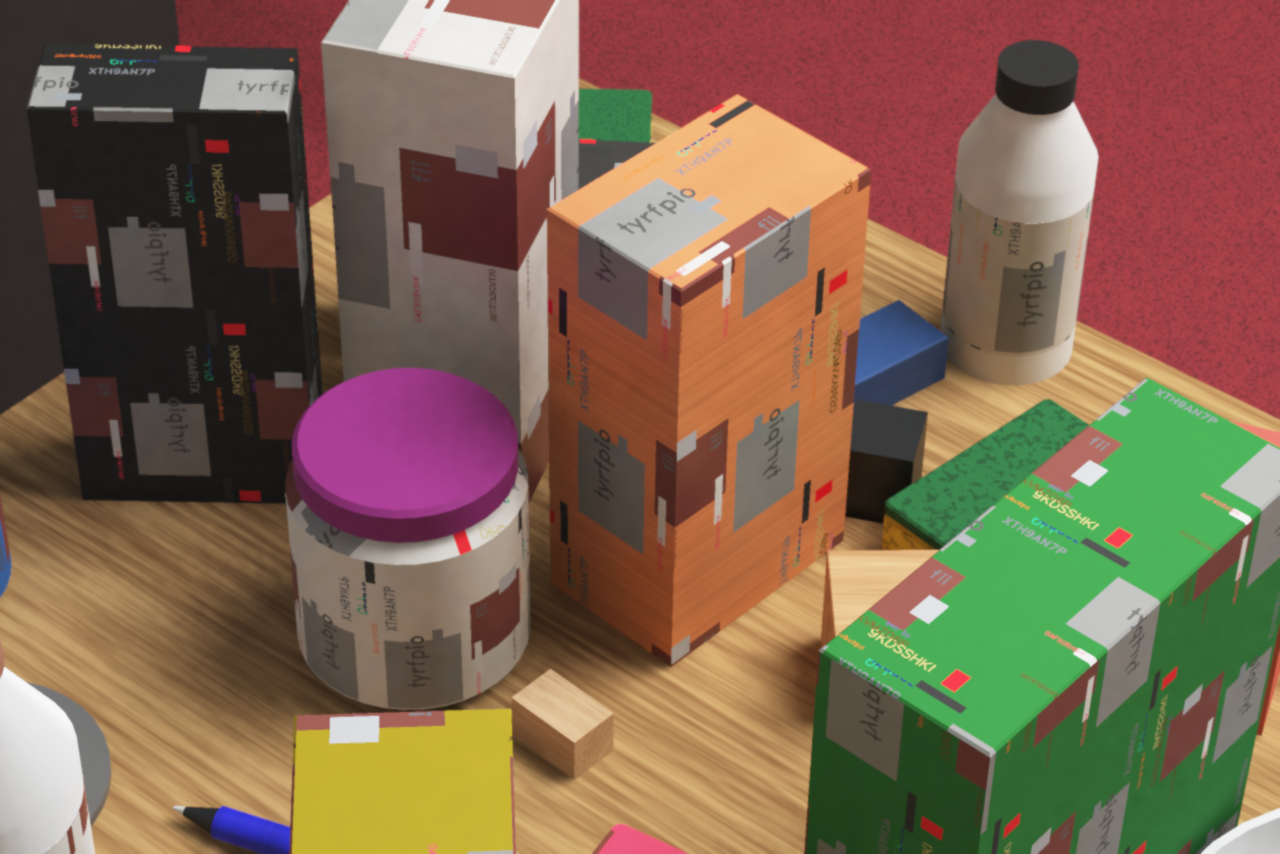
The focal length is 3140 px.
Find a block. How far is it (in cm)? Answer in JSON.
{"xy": [882, 456], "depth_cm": 115.2}
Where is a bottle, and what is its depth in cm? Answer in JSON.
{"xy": [1020, 222], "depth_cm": 118.1}
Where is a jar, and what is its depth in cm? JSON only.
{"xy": [409, 538], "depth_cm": 104.2}
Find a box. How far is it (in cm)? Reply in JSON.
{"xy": [452, 189], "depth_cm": 108.0}
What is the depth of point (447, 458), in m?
1.05
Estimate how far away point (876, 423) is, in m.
1.17
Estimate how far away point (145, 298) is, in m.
1.11
